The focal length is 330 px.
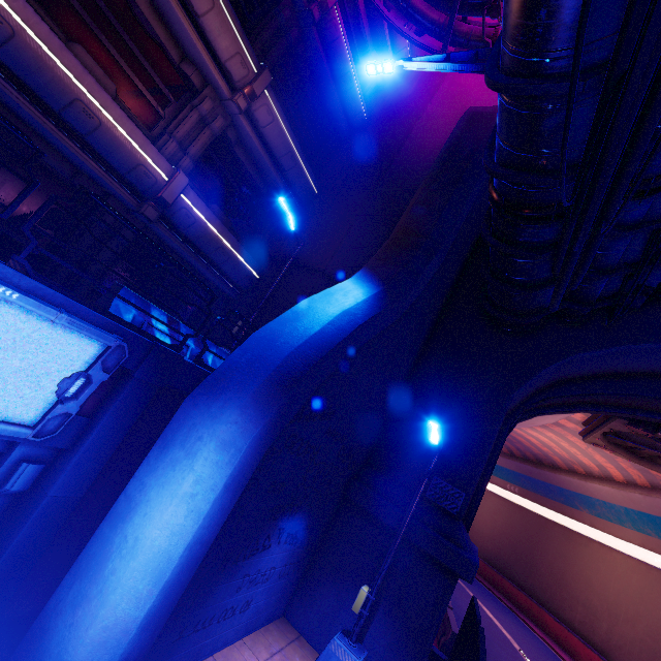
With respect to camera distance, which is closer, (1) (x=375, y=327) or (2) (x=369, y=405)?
(1) (x=375, y=327)

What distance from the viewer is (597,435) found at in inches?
610

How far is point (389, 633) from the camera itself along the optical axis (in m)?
7.96

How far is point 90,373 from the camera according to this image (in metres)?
4.27

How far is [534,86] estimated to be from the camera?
4.50m

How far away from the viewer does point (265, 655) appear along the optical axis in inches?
287

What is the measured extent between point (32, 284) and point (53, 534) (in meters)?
3.76

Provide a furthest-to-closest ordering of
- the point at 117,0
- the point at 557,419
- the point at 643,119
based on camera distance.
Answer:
the point at 557,419
the point at 117,0
the point at 643,119

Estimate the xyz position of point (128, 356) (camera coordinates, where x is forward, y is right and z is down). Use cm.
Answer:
(492, -300, 39)

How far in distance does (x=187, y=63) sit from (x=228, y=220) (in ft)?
15.3

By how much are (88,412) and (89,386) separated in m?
0.95

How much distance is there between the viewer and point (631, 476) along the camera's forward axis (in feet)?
68.4

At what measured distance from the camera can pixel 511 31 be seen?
4.42 m

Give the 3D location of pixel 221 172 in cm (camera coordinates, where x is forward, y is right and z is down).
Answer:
(1210, -399, -577)

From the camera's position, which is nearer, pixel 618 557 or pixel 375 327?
pixel 375 327

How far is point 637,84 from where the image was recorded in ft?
3.96

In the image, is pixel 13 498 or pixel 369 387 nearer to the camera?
pixel 13 498

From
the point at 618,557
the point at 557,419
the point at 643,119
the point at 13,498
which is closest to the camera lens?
the point at 643,119

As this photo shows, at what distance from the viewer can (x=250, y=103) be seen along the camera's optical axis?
10875 mm

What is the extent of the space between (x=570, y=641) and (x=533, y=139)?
32.5m

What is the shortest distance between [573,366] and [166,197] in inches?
524

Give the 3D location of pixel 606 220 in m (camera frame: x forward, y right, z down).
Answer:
(4.52, 3.77, -1.50)

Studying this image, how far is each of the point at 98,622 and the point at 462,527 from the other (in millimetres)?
8192
